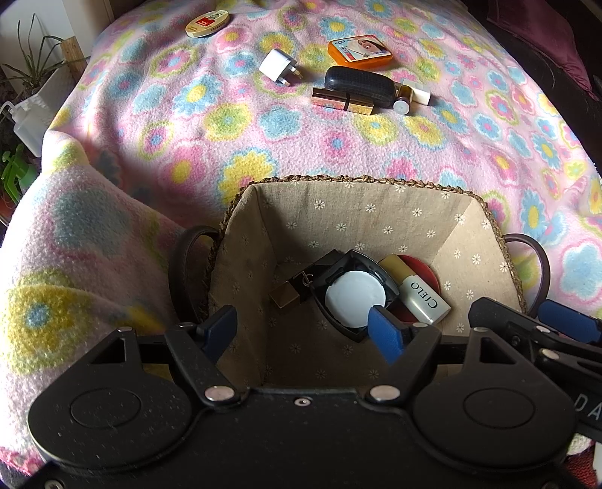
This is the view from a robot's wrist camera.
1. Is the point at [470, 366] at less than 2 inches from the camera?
no
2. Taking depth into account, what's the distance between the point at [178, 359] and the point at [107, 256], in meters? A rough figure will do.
0.09 meters
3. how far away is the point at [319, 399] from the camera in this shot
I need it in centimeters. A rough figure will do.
6 centimeters
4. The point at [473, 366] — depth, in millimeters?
64 millimeters
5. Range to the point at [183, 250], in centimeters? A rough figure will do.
16 centimeters
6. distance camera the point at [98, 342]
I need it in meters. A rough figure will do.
0.09 meters
